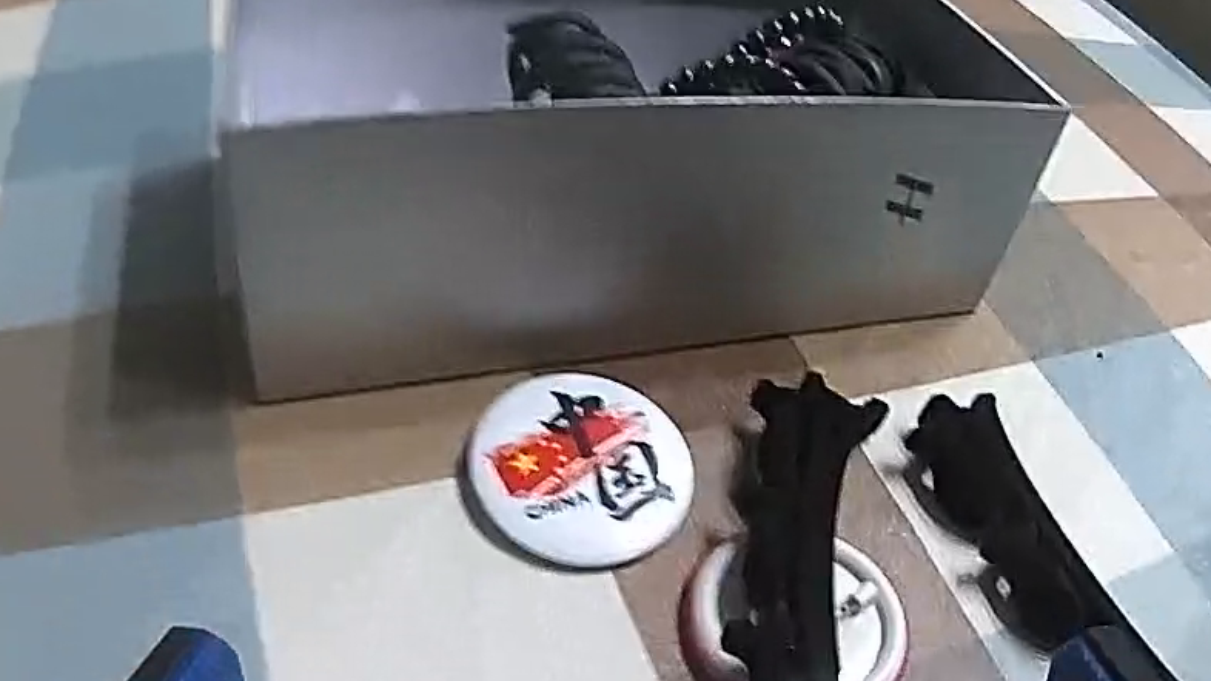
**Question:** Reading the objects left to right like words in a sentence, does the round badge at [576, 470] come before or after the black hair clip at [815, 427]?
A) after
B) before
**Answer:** B) before

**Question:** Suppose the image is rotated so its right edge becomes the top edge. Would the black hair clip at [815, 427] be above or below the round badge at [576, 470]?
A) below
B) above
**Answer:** B) above

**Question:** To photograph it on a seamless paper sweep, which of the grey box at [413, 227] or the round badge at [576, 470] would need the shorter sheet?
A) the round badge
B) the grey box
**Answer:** A) the round badge

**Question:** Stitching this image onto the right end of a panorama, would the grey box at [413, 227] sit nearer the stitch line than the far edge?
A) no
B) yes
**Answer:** B) yes

